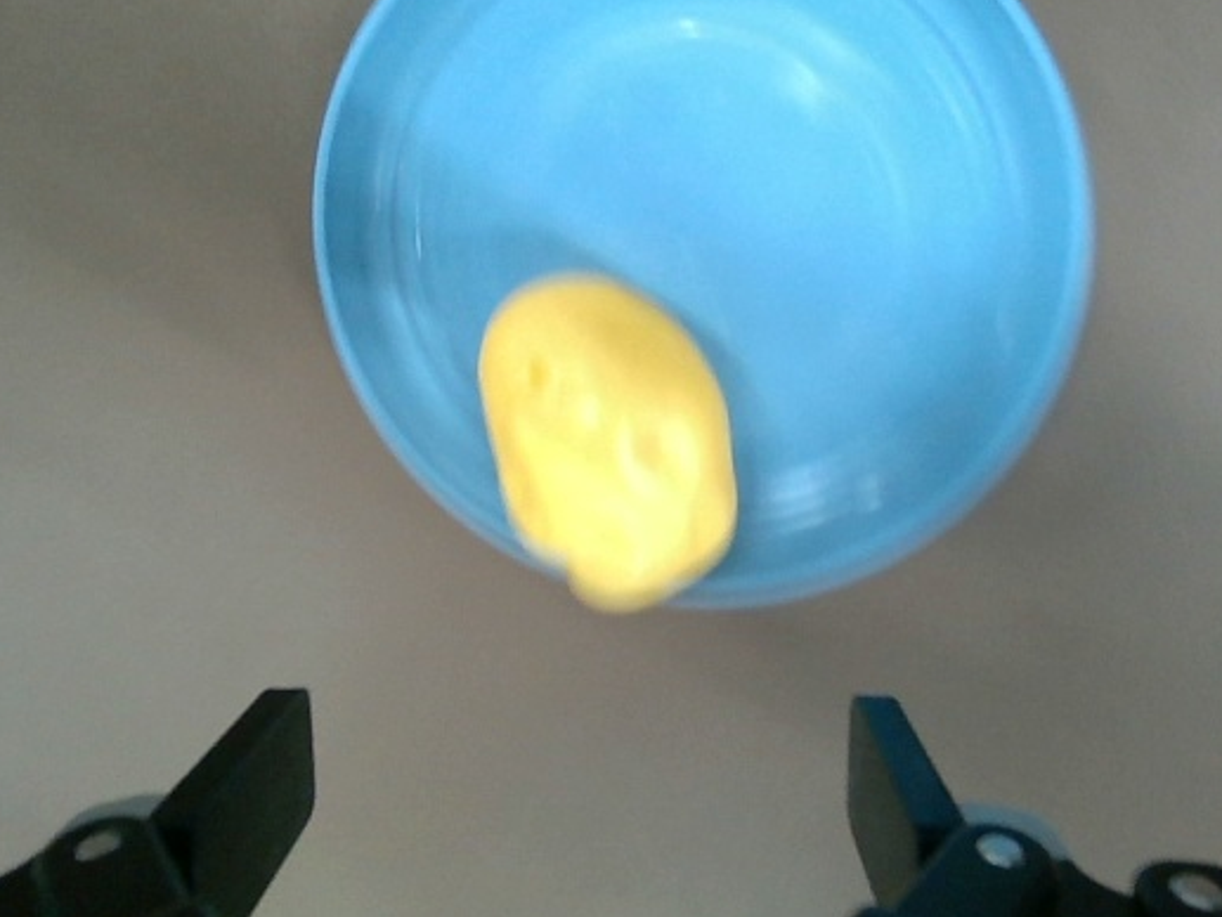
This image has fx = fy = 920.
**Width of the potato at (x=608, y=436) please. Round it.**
around 6 cm

